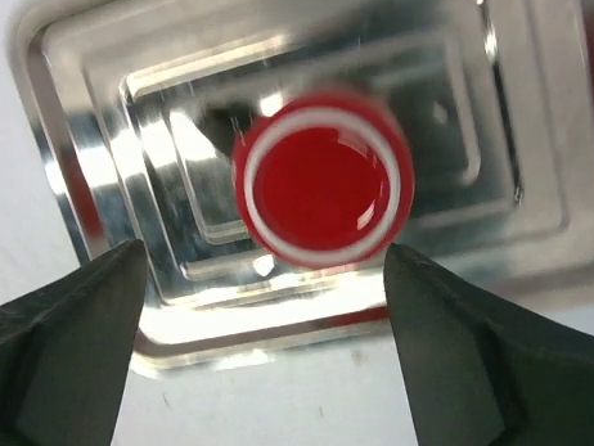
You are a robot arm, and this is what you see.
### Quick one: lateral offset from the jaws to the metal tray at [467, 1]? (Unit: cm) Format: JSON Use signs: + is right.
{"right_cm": 10.9}

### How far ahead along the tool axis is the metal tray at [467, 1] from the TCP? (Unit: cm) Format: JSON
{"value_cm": 17.4}

